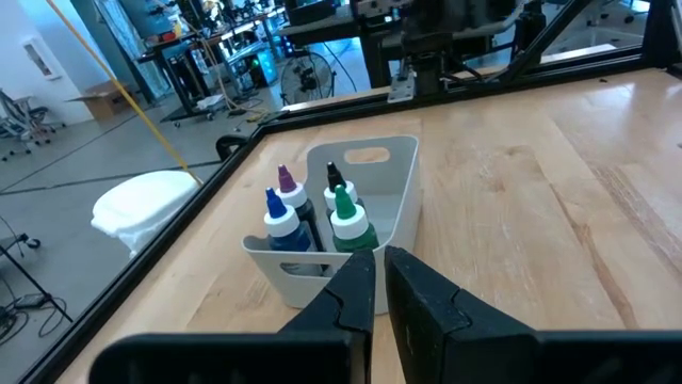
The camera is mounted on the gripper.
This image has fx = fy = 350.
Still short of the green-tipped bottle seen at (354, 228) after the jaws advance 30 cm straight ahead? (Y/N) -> N
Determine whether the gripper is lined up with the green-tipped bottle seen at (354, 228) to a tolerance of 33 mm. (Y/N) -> N
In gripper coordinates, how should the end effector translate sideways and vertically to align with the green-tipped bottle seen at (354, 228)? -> left 0.3 cm, then down 5.7 cm
